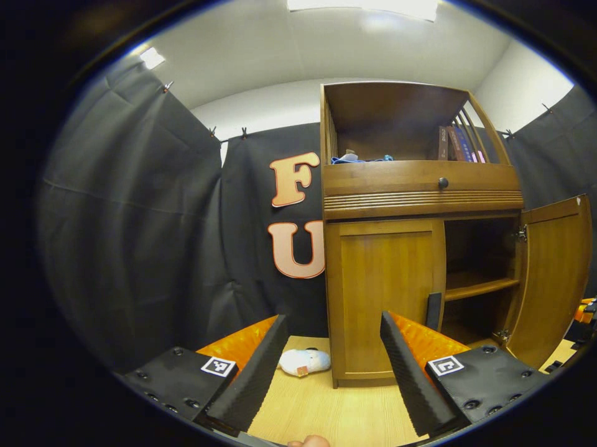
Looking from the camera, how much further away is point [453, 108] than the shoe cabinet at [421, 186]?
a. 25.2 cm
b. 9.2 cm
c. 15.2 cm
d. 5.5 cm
c.
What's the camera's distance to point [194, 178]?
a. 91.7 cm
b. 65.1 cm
a.
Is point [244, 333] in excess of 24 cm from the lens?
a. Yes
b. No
b.
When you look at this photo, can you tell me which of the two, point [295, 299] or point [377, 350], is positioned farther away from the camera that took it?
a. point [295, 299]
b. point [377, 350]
a.
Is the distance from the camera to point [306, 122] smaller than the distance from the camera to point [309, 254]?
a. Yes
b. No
b.
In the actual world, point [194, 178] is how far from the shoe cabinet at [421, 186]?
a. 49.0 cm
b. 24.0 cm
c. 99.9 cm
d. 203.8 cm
c.
